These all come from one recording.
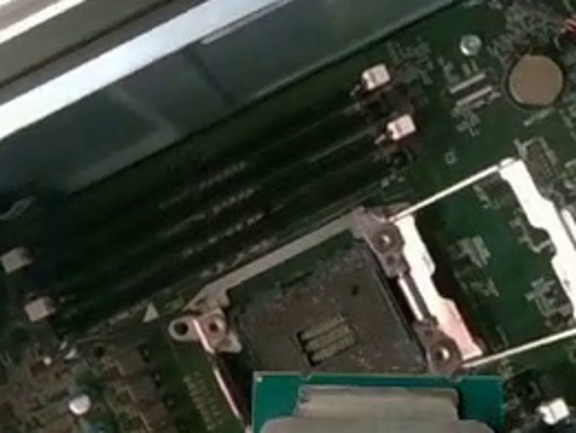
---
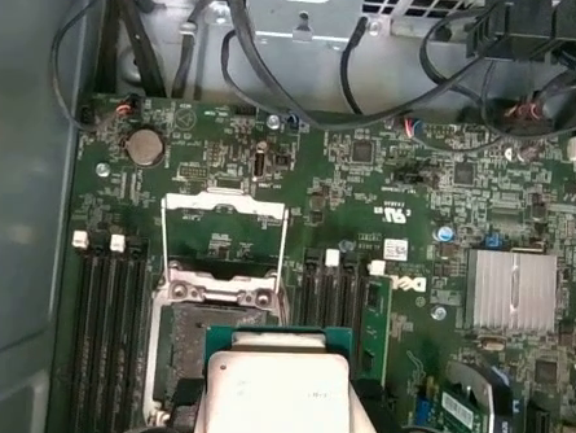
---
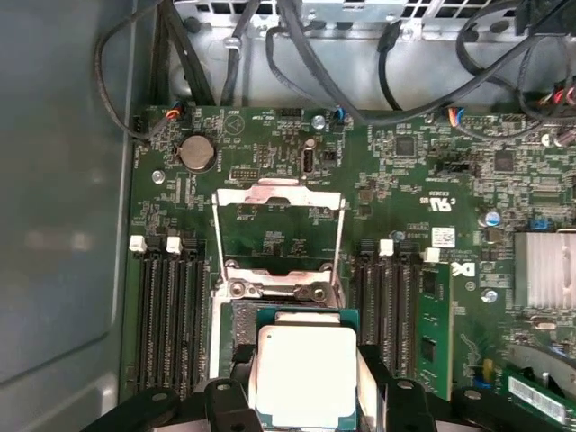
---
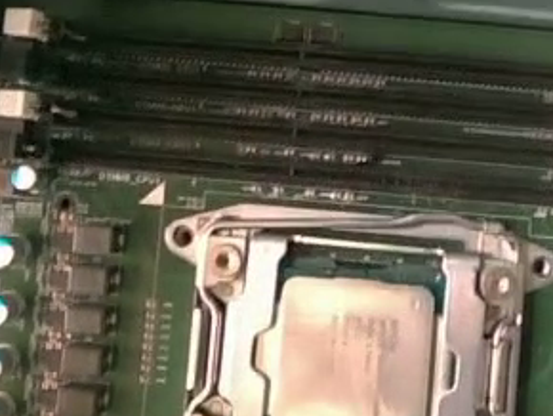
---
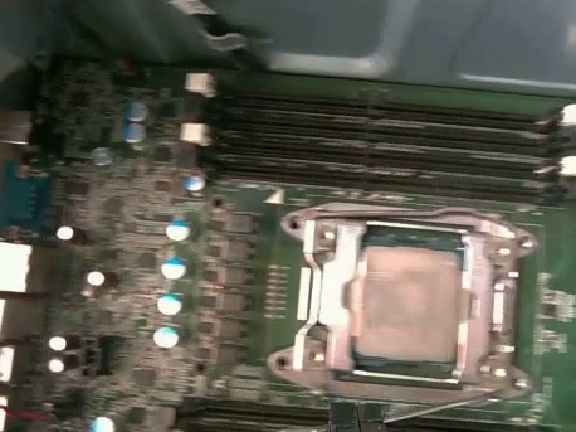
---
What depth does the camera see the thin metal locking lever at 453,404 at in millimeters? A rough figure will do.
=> 188 millimetres
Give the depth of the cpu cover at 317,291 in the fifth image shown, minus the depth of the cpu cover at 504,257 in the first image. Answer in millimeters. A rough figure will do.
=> -133 millimetres
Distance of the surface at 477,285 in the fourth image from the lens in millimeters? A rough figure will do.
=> 189 millimetres
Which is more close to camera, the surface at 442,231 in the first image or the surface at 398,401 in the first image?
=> the surface at 398,401 in the first image
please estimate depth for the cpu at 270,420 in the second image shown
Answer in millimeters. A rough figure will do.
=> 156 millimetres
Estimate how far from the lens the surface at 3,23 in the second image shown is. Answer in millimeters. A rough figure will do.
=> 198 millimetres
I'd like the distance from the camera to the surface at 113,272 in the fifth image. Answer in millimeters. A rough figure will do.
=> 203 millimetres
